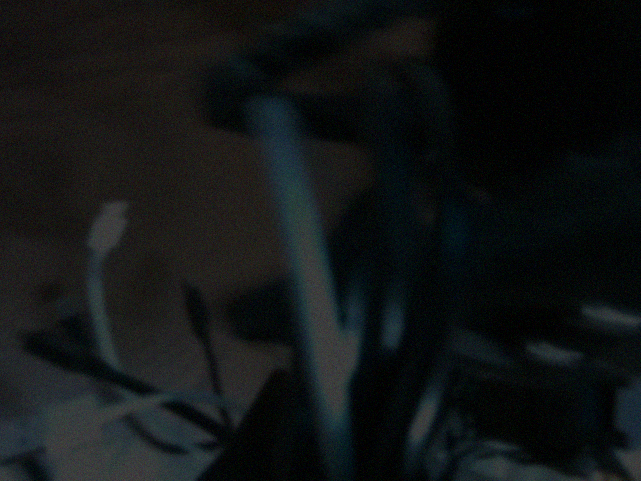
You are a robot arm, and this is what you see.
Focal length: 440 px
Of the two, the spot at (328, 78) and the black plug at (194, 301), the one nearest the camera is the black plug at (194, 301).
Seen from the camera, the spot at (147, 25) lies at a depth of 30.4 cm.
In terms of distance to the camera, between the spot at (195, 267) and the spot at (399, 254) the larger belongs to the spot at (195, 267).
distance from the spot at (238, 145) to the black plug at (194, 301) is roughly 12.7 cm
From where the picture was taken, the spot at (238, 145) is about 34.2 cm away.
